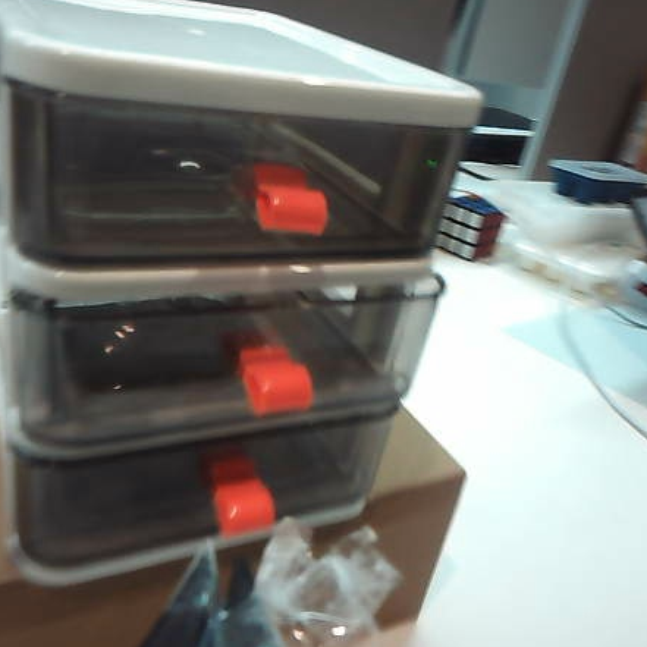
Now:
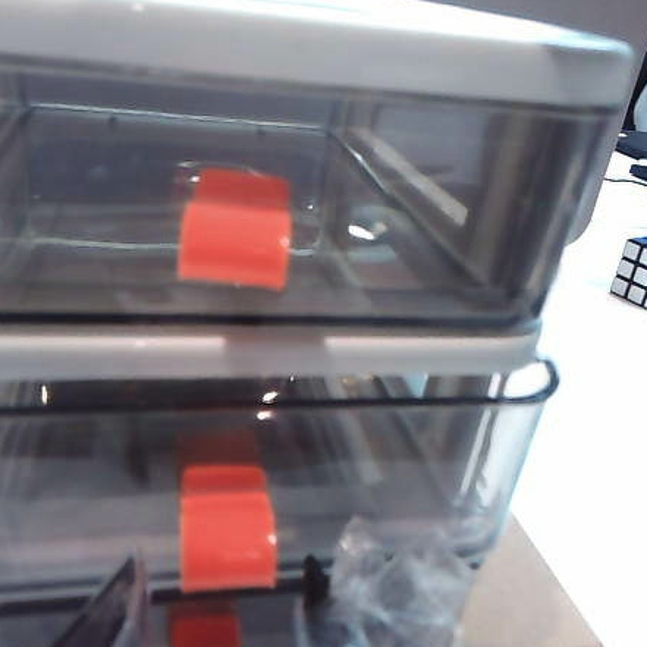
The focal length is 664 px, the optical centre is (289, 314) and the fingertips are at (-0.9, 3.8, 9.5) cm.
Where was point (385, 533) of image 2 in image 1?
[344, 393]
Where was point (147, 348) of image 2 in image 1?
[221, 275]
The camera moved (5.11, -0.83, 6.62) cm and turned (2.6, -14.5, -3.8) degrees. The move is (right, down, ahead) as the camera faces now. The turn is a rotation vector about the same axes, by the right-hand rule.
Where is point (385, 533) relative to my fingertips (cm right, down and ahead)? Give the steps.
Match in image 1: (344, 393)
Lens distortion: small
Corrected for the turn = (344, 393) rotated by (-2.6, 14.5, 3.8) degrees = (515, 439)
Disparity in x = 515 - 385 = 130 px
Pixels from centre = 515 - 289 = 226 px
Depth = (focal length · move right - pixels from centre · move ahead) / disparity = (664 · 5.11 - 226 · 6.62) / 130 = (3393.04 - 1496.12) / 130 = 1896.92 / 130 = 14.6 cm
Right of the camera = (x - centre x) · depth / focal length = (385 - 289) · 14.6 / 664 = 2.1 cm
Down from the camera = (y - centre y) · depth / focal length = (533 - 314) · 14.6 / 664 = 4.8 cm
From the fingertips = (right, down, depth) - fingertips = (2.1, 4.8, 14.6) - (-0.9, 3.8, 9.5) = (3.0, 1.0, 5.1) cm
If I closed now, would that point be between the fingertips? no
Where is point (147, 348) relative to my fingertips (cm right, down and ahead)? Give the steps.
Match in image 1: (221, 275)
Lens distortion: small
Corrected for the turn = (221, 275) rotated by (-2.6, 14.5, 3.8) degrees = (392, 306)
Disparity in x = 392 - 147 = 245 px
Pixels from centre = 392 - 289 = 103 px
Depth = (focal length · move right - pixels from centre · move ahead) / disparity = (664 · 5.11 - 103 · 6.62) / 245 = (3393.04 - 681.86) / 245 = 2711.18 / 245 = 11.1 cm
Right of the camera = (x - centre x) · depth / focal length = (147 - 289) · 11.1 / 664 = -2.4 cm
Down from the camera = (y - centre y) · depth / focal length = (348 - 314) · 11.1 / 664 = 0.6 cm
From the fingertips = (right, down, depth) - fingertips = (-2.4, 0.6, 11.1) - (-0.9, 3.8, 9.5) = (-1.5, -3.2, 1.6) cm
If I closed now, would that point be between the fingertips? no
